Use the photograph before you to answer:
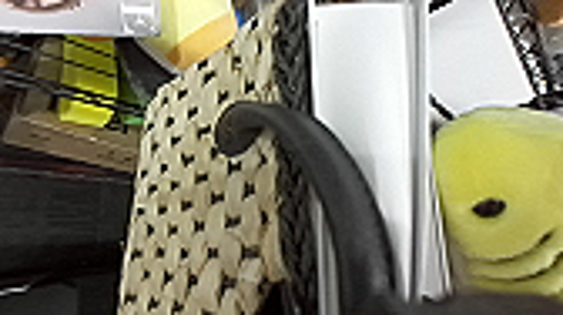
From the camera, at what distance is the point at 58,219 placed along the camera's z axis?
775 mm

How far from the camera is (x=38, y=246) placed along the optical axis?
28.74 inches

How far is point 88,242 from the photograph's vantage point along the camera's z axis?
2.659 feet

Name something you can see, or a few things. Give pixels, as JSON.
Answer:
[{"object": "basket", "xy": [206, 202]}, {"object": "yellow plush", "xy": [504, 202]}]

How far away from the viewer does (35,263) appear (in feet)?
2.354

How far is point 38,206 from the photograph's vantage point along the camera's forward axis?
0.751 meters
